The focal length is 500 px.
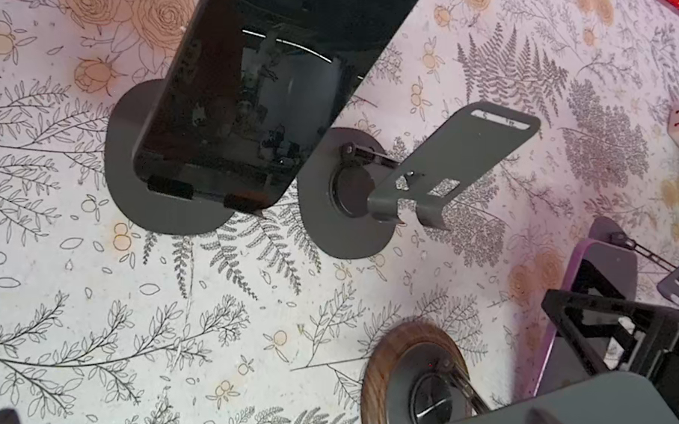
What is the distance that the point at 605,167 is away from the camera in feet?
1.77

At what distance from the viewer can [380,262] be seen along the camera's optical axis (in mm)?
355

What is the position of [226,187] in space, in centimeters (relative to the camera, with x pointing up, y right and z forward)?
(1.1, -5.2, 22.0)

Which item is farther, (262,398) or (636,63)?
(636,63)

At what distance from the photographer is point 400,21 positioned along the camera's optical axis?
7.38 inches

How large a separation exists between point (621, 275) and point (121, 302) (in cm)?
46.1

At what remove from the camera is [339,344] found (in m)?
0.33

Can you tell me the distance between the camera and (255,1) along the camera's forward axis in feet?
0.53

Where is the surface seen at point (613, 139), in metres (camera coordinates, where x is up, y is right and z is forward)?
(0.074, 0.277, 0.555)

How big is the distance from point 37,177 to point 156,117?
9.2 cm

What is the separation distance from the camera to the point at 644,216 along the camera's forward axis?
1.879 feet

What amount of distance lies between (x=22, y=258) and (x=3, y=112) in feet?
0.22

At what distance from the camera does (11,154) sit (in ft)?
0.73

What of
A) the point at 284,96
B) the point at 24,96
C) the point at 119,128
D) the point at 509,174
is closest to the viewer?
the point at 284,96

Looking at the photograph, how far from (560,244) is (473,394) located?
20.1 centimetres

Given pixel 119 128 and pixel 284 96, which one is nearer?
pixel 284 96

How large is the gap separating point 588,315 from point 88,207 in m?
0.36

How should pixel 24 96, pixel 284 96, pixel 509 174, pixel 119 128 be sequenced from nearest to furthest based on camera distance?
1. pixel 284 96
2. pixel 24 96
3. pixel 119 128
4. pixel 509 174

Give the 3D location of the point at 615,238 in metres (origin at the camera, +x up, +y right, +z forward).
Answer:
(-0.020, 0.256, 0.522)

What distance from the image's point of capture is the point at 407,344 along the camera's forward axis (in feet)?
1.15

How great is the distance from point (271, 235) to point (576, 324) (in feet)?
0.77

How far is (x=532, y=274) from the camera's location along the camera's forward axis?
0.45 metres

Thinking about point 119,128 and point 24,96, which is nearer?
point 24,96
